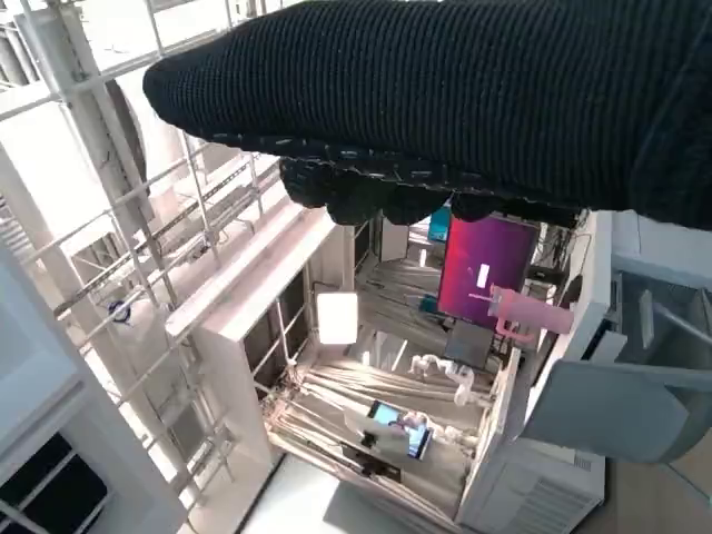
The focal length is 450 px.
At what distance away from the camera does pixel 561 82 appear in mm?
59

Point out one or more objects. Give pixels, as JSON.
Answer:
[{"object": "glove", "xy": [445, 100]}]
